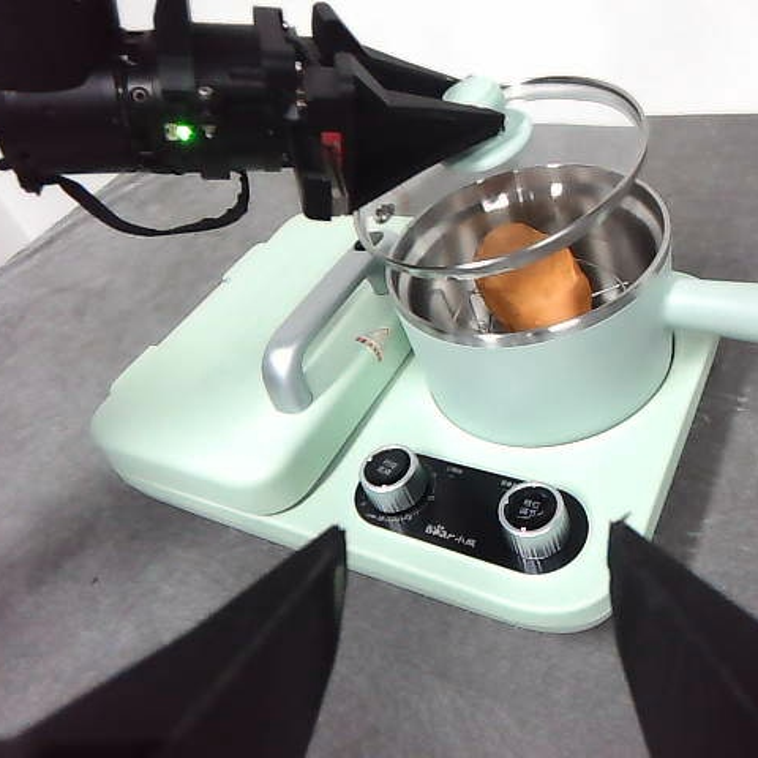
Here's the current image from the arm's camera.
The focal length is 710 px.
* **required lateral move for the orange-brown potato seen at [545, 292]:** right
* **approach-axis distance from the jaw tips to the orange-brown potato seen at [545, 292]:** 259 millimeters
